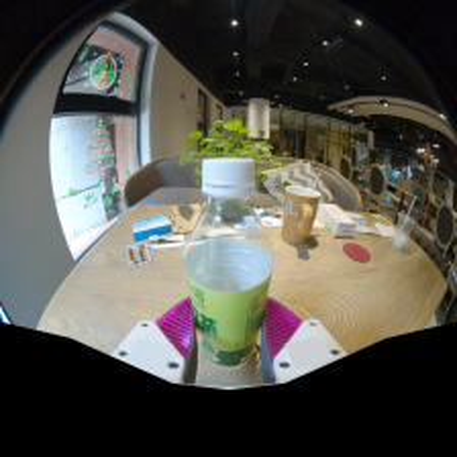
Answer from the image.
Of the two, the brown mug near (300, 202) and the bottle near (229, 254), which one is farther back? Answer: the brown mug
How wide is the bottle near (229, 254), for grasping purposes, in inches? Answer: 1.9in
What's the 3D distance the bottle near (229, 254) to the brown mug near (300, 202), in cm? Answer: 32.8cm
